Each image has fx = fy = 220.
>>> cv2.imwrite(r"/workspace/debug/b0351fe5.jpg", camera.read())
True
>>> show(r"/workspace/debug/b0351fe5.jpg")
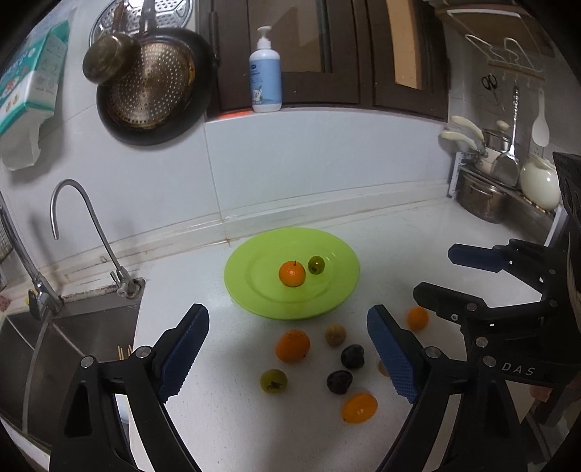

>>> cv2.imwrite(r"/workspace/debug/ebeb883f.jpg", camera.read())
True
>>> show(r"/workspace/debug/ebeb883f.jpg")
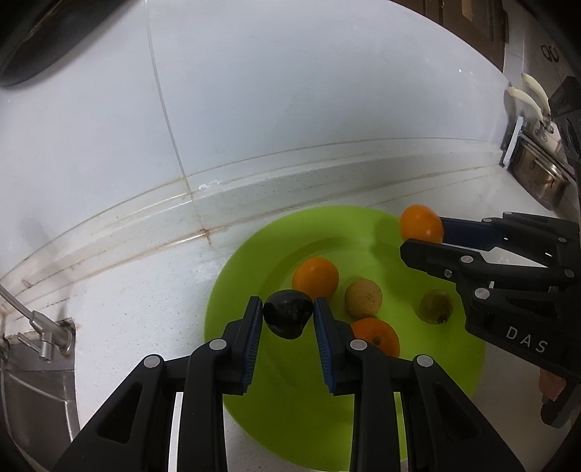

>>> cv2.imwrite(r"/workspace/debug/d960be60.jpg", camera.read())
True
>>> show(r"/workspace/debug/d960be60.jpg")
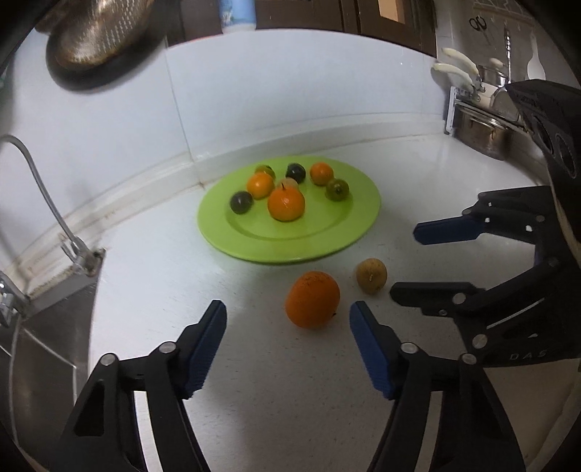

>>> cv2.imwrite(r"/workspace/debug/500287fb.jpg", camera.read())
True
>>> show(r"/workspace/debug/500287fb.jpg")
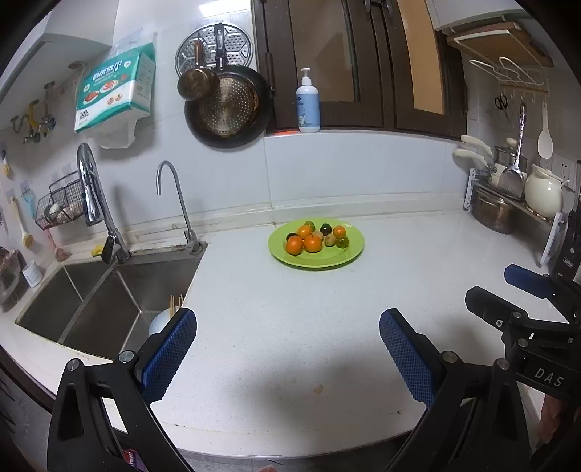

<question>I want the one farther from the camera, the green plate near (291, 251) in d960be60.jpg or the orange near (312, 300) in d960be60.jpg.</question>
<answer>The green plate.</answer>
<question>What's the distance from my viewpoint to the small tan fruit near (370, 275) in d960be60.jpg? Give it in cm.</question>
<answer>Maybe 16.2 centimeters.</answer>
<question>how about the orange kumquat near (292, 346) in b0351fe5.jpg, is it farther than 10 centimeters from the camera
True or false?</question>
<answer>true</answer>
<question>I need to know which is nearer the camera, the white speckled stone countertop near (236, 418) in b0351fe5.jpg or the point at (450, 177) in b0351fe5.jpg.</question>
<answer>The white speckled stone countertop near (236, 418) in b0351fe5.jpg is closer.</answer>
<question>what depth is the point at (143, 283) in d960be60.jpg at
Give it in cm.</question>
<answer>Around 20.7 centimeters.</answer>
